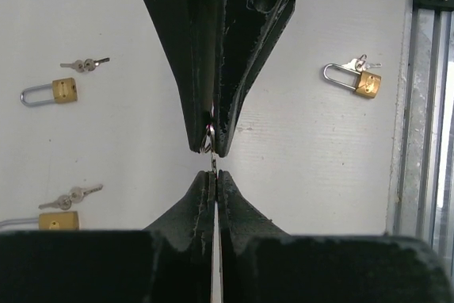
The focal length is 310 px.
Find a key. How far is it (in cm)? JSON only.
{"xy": [78, 193], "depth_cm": 40.4}
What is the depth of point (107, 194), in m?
0.405
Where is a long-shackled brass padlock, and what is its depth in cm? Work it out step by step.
Location: (63, 87)
Endpoints: (46, 84), (50, 103)
Span in the image = sqrt((50 - 46)^2 + (103 - 84)^2) = 19 px
True span: about 2.7 cm
Depth = focal length * true span / span in the image = 310 * 2.7 / 19 = 44.1 cm
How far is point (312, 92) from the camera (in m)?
0.407
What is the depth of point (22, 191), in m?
0.406
